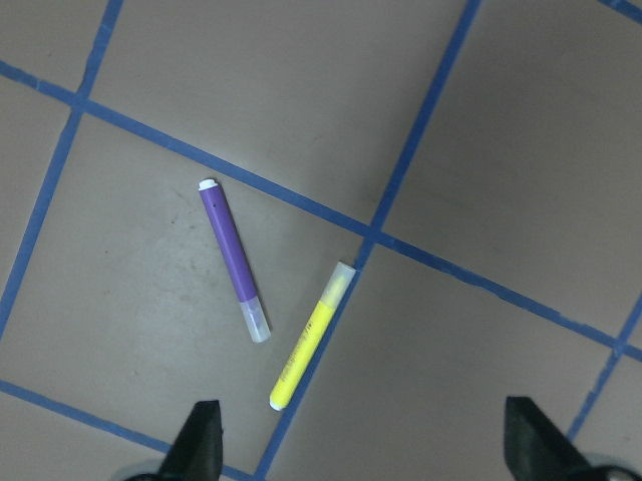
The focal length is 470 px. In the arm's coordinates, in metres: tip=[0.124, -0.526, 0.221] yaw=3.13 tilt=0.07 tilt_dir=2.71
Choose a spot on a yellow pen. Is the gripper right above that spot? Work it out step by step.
Yellow pen: at (322, 315)
Spot straight below the gripper: (324, 275)
Error right in the picture ~ -0.002 m
Error up in the picture ~ -0.031 m
Picture right, in the arm's axes = (cos(yaw), sin(yaw)) = (cos(3.13), sin(3.13)) = (-1.000, 0.012)
Picture up, in the arm's axes = (-sin(yaw), cos(yaw)) = (-0.012, -1.000)
Move = error right * picture right + error up * picture up = -0.002 * (-1.000, 0.012) + (-0.031) * (-0.012, -1.000) = (0.002, 0.031) m
New position = tip + move = (0.124, -0.526) + (0.002, 0.031) = (0.126, -0.495) m
Length of the move = sqrt(0.002**2 + 0.031**2) = 0.031 m
Lined up (within 0.02 m)? 0.031 >= 0.02, so no
